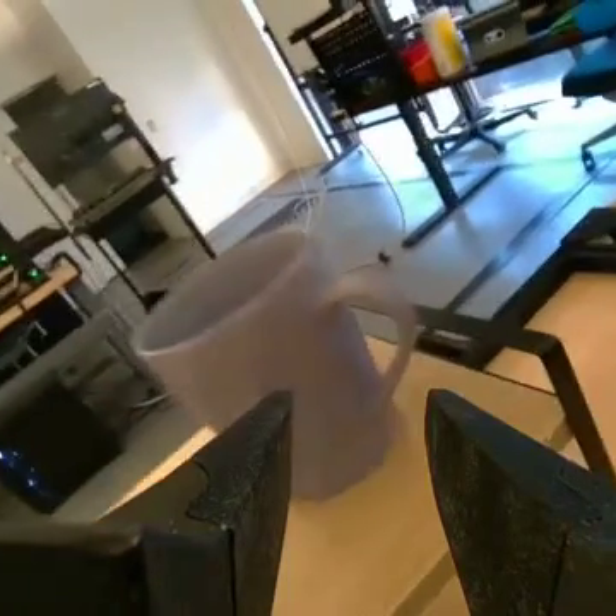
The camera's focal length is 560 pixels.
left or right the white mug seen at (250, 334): Left.
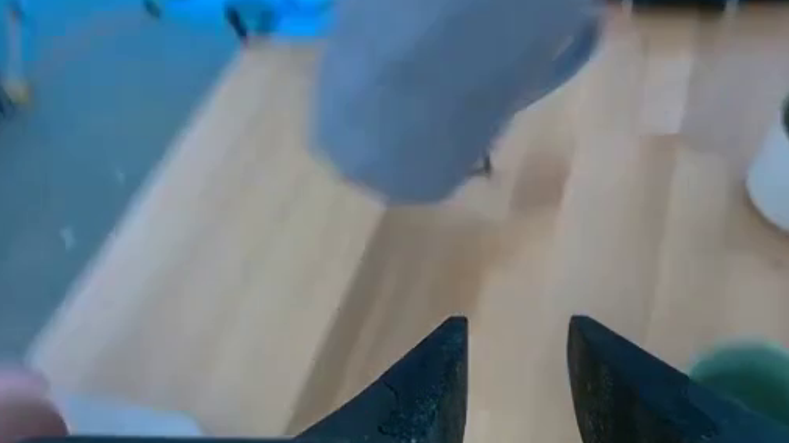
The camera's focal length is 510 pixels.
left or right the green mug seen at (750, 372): Right.
